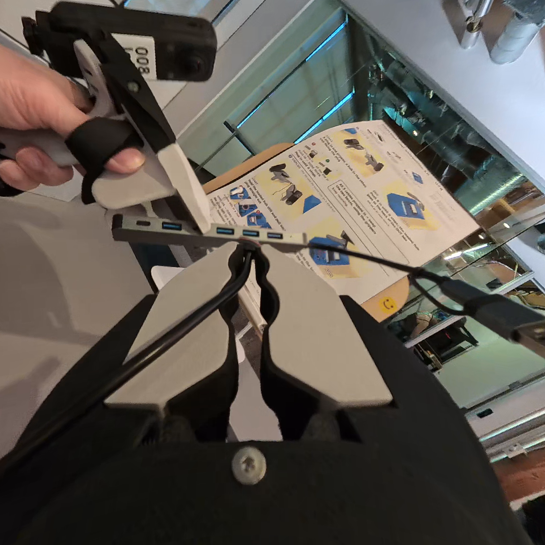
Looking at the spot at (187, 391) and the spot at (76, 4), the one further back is the spot at (76, 4).
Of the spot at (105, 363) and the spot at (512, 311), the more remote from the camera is the spot at (512, 311).
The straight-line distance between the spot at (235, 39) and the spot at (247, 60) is thirty centimetres.
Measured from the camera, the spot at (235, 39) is two hundred ninety-five centimetres away.
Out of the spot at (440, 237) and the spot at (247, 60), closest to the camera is the spot at (440, 237).
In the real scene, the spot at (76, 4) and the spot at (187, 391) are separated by twenty-six centimetres, point to point.
